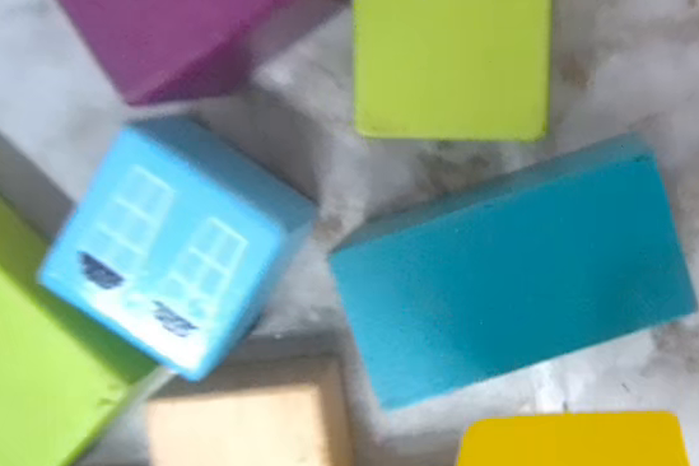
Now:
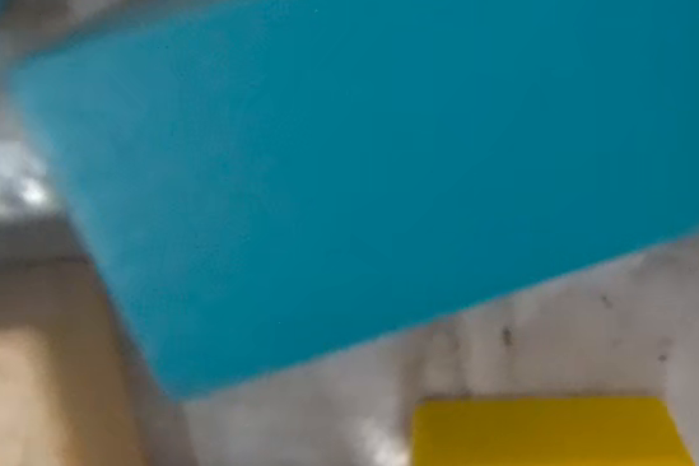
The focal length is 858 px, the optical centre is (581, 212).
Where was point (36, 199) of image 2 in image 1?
[316, 320]
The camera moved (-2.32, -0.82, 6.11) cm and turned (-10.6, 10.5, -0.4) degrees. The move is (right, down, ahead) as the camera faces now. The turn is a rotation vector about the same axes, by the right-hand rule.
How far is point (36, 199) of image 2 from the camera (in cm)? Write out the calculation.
Same point in image 1: (316, 320)
Lens distortion: small, but non-square pixels can throw off triangulation
Depth by eye ≈ 7.8 cm
